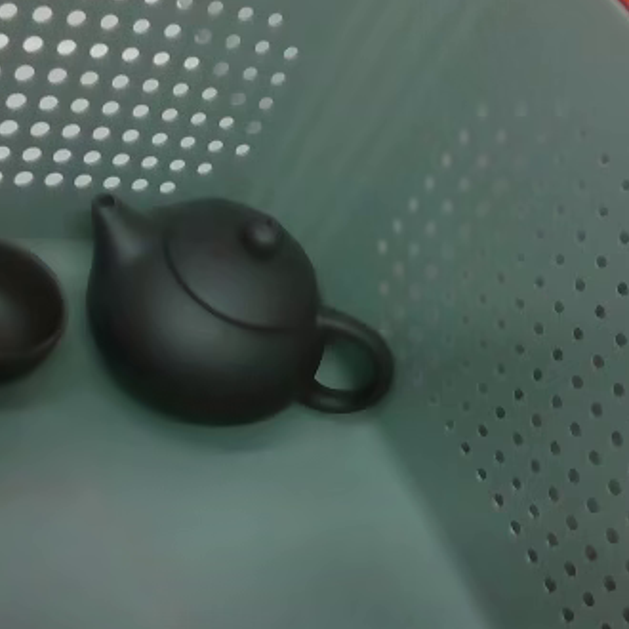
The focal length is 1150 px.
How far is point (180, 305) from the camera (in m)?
0.348
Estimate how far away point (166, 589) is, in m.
0.341
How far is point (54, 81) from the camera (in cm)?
33.5
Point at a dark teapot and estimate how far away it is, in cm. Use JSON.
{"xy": [216, 319], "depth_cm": 34.8}
